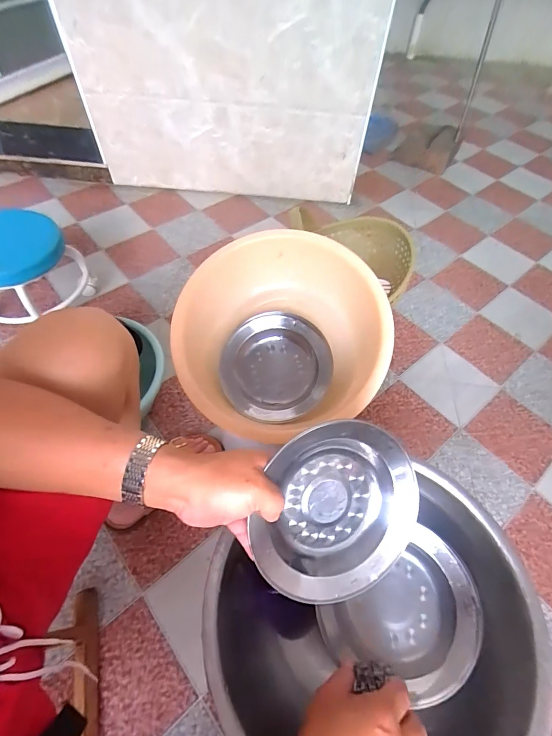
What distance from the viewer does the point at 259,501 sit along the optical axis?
330mm

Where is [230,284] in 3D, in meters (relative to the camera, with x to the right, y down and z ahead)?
(-0.080, -0.147, 0.649)

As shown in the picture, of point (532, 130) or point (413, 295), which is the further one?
point (532, 130)

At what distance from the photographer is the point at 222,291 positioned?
0.643 metres

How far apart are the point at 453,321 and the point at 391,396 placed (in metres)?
0.339

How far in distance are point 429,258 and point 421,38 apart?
1.334 metres

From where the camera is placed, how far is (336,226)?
0.885 meters

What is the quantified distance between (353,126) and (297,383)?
0.914 meters

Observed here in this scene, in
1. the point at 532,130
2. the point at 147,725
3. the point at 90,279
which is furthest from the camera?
the point at 532,130

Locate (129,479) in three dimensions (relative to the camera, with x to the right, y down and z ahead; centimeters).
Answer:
(-12.8, 9.8, 32.3)

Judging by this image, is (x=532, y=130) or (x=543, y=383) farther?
(x=532, y=130)

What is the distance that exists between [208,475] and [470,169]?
5.503 ft

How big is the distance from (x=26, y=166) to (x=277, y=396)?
149.1cm

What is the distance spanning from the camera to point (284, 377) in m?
0.644

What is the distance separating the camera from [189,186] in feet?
4.537

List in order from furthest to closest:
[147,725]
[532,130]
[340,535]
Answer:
1. [532,130]
2. [147,725]
3. [340,535]

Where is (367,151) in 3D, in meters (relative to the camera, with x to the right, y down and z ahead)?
(0.386, -0.919, 1.562)

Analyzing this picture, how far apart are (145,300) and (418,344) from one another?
788 mm

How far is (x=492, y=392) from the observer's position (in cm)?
93.8

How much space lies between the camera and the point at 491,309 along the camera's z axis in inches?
43.24

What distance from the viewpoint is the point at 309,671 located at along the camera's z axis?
0.441 m

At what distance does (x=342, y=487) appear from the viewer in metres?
0.415

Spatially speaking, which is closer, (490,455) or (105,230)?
(490,455)
